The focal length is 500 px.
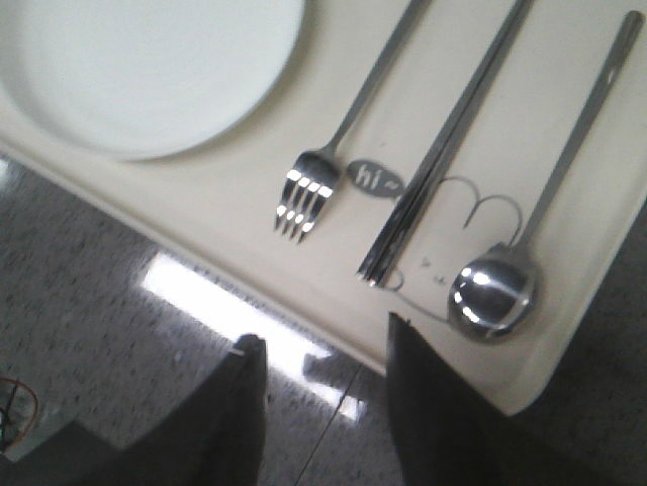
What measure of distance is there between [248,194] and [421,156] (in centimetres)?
9.3

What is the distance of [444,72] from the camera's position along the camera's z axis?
26.2 cm

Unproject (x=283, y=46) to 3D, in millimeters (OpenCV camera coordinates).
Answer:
(-19, -96, 260)

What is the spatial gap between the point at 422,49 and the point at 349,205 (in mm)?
92

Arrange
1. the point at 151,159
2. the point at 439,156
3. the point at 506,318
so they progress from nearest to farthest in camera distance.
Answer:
the point at 506,318 → the point at 439,156 → the point at 151,159

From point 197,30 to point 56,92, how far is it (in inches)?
3.53

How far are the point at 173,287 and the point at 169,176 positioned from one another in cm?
6.1

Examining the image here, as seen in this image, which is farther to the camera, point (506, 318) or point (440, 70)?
point (440, 70)

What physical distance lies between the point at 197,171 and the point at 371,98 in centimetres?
10.2

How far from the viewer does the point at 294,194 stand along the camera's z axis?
0.254 m

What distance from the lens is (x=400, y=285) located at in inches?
9.81

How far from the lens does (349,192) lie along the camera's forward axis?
26.0 cm

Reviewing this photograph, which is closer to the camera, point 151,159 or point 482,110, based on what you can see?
point 482,110

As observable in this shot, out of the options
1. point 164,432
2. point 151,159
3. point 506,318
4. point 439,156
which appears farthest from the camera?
point 151,159

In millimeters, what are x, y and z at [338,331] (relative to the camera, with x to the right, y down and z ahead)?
(9, 50, 249)

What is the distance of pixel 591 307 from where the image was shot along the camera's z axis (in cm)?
23.6

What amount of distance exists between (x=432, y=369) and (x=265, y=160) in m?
0.195

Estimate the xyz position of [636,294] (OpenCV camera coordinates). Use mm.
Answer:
(147, 29, 234)

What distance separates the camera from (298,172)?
250 mm

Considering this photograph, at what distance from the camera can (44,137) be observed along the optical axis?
0.955 feet

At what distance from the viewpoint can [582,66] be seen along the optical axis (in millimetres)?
253

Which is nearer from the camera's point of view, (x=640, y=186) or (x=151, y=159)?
(x=640, y=186)

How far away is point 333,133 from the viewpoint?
0.266m
